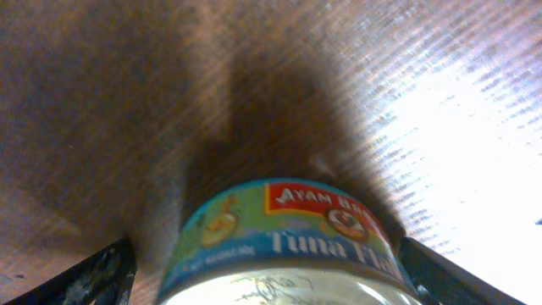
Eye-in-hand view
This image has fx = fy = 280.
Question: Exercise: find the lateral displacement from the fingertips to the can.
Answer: 0.004 metres to the right

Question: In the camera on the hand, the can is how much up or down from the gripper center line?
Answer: 0.026 metres up

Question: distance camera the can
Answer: 0.062 metres

